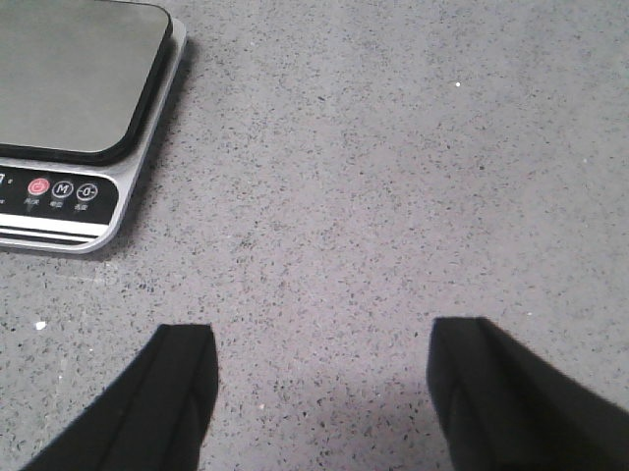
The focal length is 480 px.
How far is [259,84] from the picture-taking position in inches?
14.81

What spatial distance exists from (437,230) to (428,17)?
0.721ft

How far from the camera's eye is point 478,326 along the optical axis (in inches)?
3.96

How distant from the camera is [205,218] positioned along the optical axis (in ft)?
1.017

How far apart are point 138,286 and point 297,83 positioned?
195 mm

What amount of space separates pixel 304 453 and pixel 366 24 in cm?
34.2

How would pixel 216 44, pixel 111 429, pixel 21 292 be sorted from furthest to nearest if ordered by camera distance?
1. pixel 216 44
2. pixel 21 292
3. pixel 111 429

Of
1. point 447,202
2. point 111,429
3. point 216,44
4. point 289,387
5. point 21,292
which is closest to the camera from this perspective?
point 111,429

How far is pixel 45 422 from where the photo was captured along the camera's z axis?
0.244m

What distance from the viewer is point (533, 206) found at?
12.83 inches

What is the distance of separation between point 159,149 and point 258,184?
2.97 inches

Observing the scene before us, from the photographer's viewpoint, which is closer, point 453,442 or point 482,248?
point 453,442

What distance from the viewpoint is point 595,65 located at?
40.4 centimetres

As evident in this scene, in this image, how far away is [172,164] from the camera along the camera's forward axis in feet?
1.087

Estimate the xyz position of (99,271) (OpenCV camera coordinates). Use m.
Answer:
(-0.125, 0.028, 0.288)

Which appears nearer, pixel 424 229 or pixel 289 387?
pixel 289 387

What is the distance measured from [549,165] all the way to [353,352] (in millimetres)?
200

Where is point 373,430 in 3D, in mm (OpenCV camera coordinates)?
(32, 105, 249)

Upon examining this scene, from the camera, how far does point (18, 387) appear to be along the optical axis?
0.252m

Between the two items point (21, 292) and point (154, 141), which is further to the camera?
point (154, 141)

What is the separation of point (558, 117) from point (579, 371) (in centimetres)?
19.6

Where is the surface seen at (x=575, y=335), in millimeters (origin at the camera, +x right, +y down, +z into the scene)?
(151, 64, 280)

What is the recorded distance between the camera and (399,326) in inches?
10.96
